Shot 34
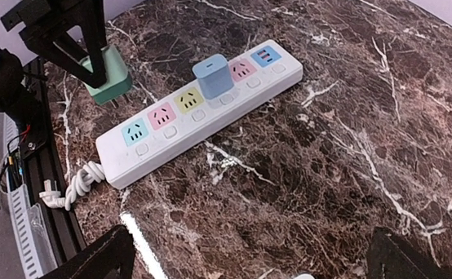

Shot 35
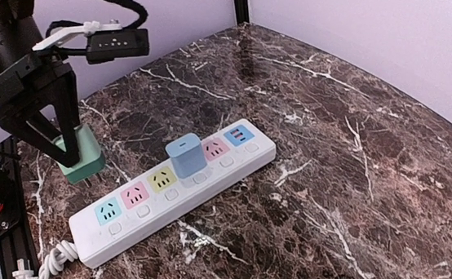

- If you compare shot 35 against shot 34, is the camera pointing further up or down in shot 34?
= down
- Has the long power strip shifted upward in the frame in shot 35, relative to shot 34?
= no
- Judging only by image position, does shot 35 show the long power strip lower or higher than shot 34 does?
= lower
